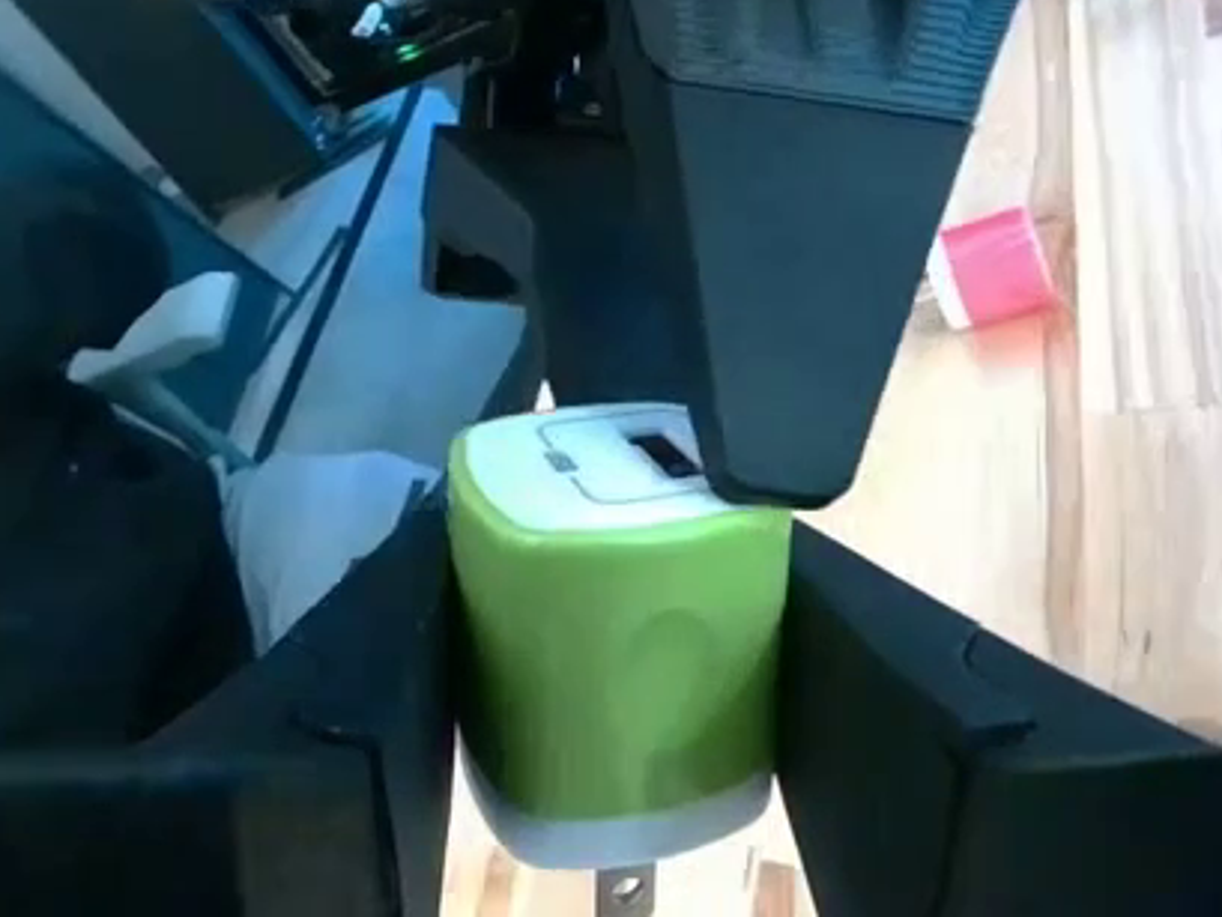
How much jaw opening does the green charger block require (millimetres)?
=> About 27 mm.
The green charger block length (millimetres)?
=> Roughly 42 mm.
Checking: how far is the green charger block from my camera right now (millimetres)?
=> I'd say 78 mm.
